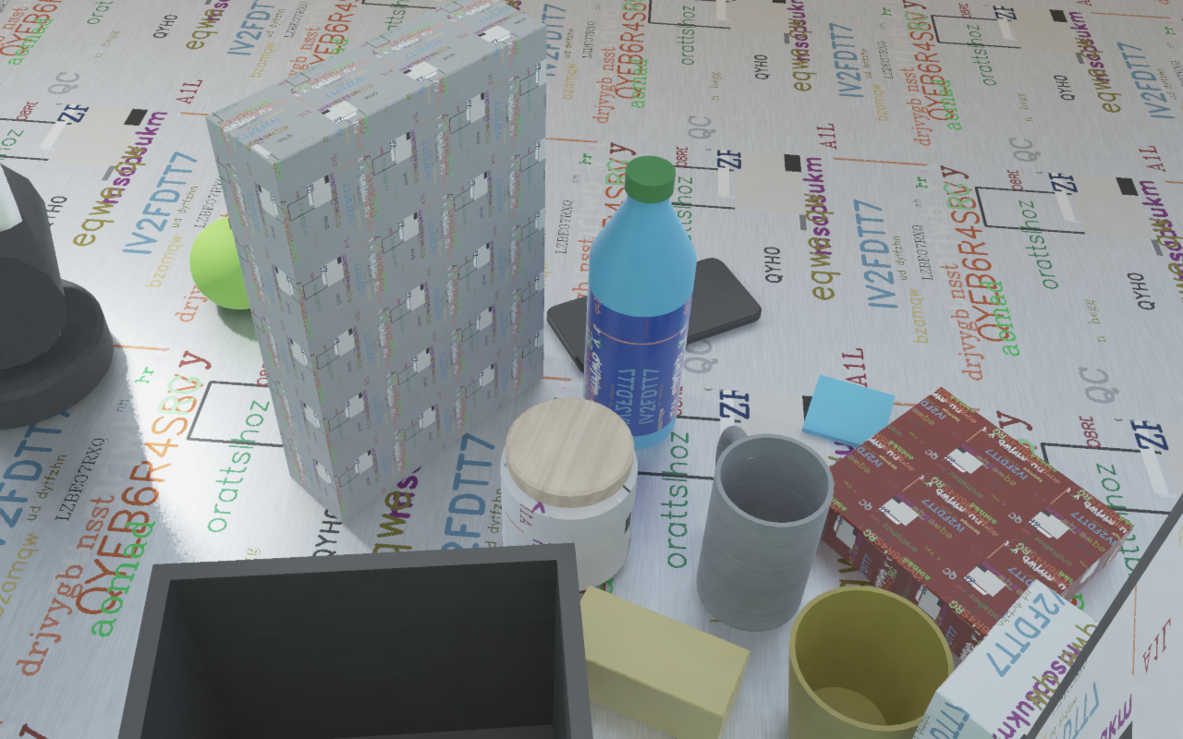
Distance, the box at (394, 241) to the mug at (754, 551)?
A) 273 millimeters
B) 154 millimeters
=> A)
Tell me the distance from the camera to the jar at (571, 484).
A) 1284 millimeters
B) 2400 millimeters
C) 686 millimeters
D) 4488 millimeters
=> C)
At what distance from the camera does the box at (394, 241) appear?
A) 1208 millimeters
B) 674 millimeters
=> B)
